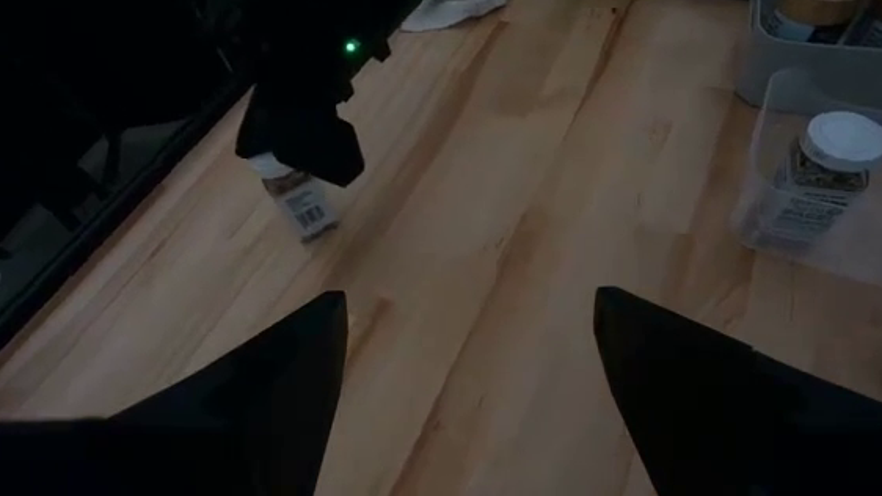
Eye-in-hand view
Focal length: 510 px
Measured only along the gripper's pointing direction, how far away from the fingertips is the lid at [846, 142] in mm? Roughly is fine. 235 mm
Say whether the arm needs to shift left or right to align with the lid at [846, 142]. Right
